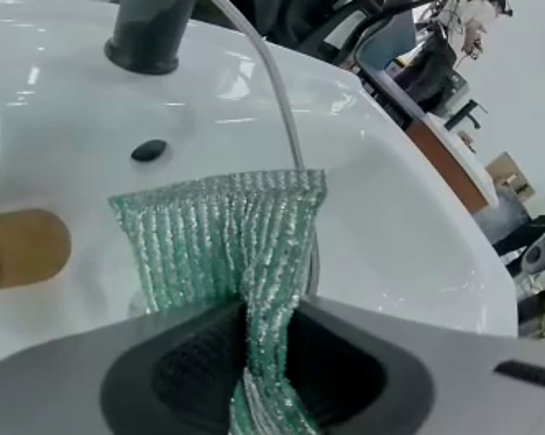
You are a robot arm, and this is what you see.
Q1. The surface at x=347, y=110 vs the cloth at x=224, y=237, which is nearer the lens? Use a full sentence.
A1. When the surface at x=347, y=110 and the cloth at x=224, y=237 are compared by distance to the camera, the closer is the cloth at x=224, y=237.

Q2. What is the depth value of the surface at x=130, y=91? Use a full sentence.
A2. From the lens, the surface at x=130, y=91 is about 0.106 metres away.

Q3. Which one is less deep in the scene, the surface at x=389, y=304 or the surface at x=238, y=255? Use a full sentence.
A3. Between the surface at x=389, y=304 and the surface at x=238, y=255, the one more in the foreground is the surface at x=238, y=255.

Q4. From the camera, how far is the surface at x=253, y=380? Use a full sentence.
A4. From the lens, the surface at x=253, y=380 is about 0.101 metres away.

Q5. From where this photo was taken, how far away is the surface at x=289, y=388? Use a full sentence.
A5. From the viewpoint of this photo, the surface at x=289, y=388 is 0.102 metres away.

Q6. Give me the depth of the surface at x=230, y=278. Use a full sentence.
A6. The surface at x=230, y=278 lies at roughly 0.102 metres from the camera.

